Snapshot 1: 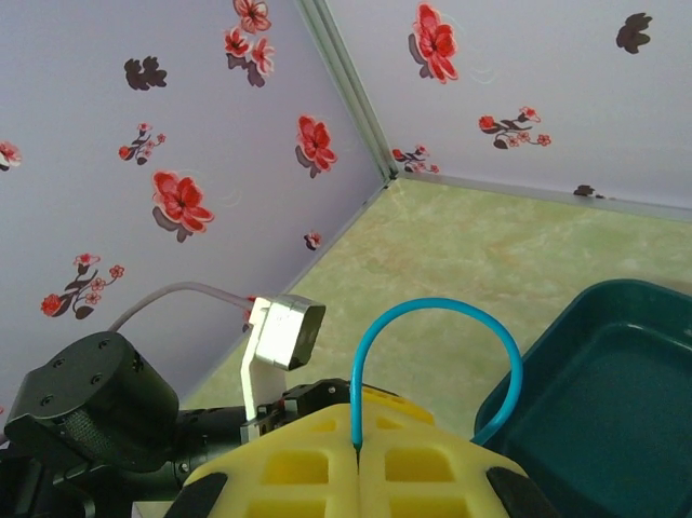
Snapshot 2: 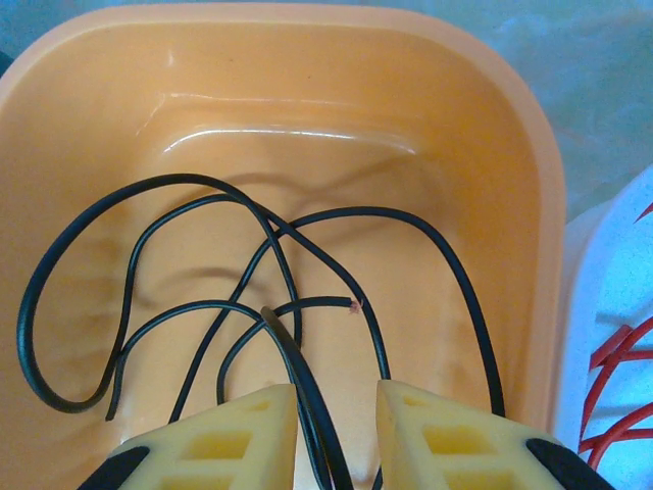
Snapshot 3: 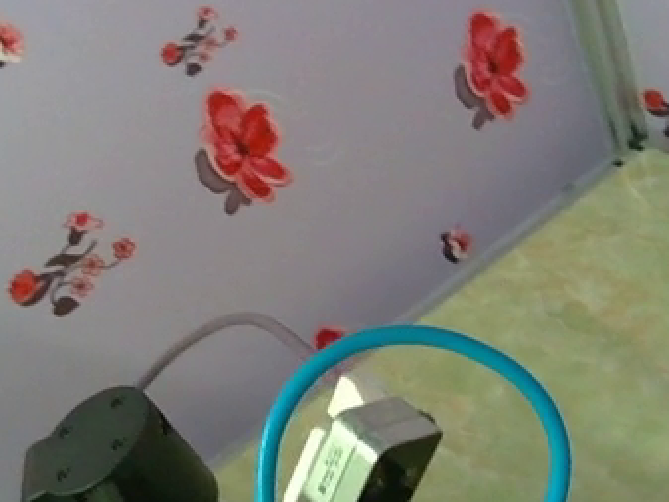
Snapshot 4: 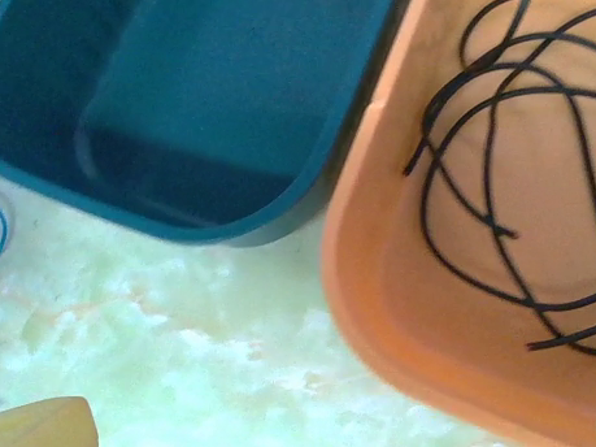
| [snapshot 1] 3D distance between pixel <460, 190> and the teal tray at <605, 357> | 38.8 centimeters |
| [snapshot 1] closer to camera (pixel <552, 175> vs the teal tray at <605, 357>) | the teal tray at <605, 357> |
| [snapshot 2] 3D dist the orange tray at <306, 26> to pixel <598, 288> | 9.4 centimeters |
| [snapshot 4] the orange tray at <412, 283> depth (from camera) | 22.3 centimeters |
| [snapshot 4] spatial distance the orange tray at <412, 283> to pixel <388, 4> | 11.6 centimeters |
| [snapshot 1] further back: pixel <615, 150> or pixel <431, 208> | pixel <431, 208> |
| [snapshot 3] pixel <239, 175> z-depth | 71.3 centimeters |
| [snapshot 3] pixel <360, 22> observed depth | 71.8 centimeters |
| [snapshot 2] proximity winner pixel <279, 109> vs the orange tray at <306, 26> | the orange tray at <306, 26> |
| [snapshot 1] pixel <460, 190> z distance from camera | 74.5 centimeters |
